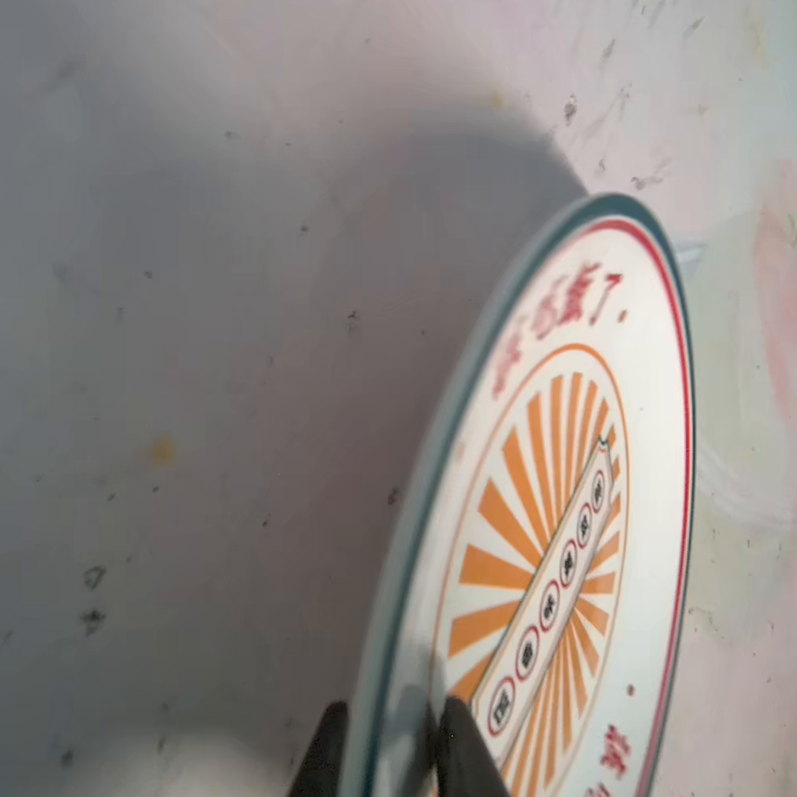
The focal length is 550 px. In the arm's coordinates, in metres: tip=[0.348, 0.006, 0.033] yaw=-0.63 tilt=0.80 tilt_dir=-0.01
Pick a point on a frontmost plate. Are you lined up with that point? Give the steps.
Frontmost plate: pixel (525, 618)
Spot straight below the gripper: (388, 726)
Error right in the image ~ 0.056 m
Error up in the image ~ -0.002 m
Image right, in the arm's axes = (cos(yaw), sin(yaw)) = (cos(-0.63), sin(-0.63)) = (0.808, -0.589)
Image up, in the arm's axes = (-sin(yaw), cos(yaw)) = (0.589, 0.808)
Move = error right * image right + error up * image up = 0.056 * (0.808, -0.589) + (-0.002) * (0.589, 0.808) = (0.044, -0.035) m
Goal = tip + move = (0.348, 0.006) + (0.044, -0.035) = (0.392, -0.029) m
Length of the move = sqrt(0.044**2 + (-0.035)**2) = 0.056 m
Lined up (within 0.02 m)? 0.056 >= 0.02, so no
